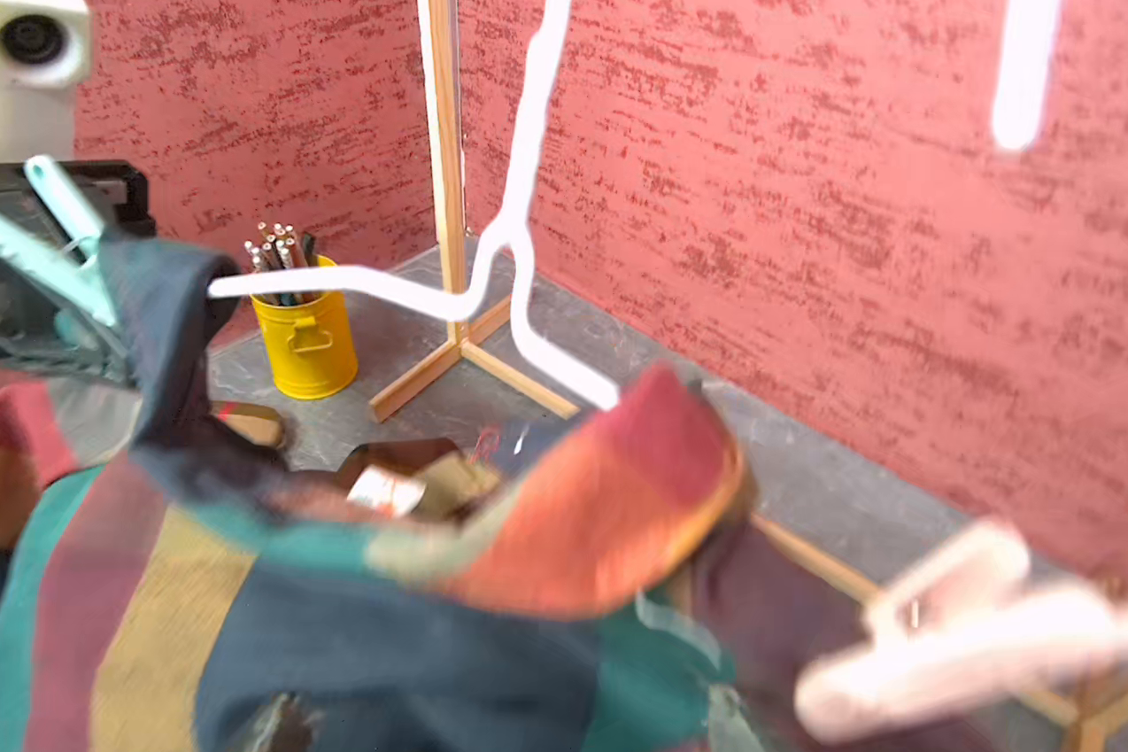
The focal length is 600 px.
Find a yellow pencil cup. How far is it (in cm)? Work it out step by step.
Position in the image: (306, 331)
Endpoints: (267, 351), (351, 334)
Span in pixels = √((351 - 267)² + (351 - 334)²) = 86 px
True span ≈ 8.6 cm
Depth = focal length · true span / span in pixels = 600 · 8.6 / 86 = 60.0 cm
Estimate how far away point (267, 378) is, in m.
0.674
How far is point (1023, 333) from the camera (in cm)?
45.7
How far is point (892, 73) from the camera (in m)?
0.447
